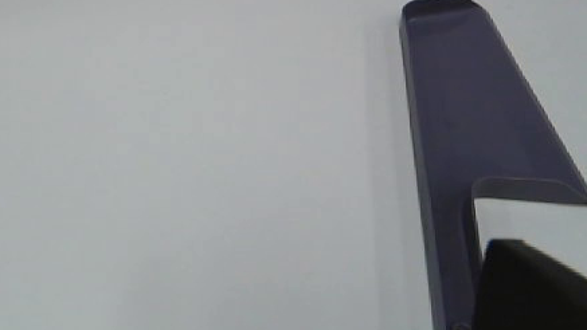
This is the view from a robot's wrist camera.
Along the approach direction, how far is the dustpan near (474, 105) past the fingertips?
Roughly 14.1 in.
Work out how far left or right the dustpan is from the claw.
It comes to 7.9 in to the right.
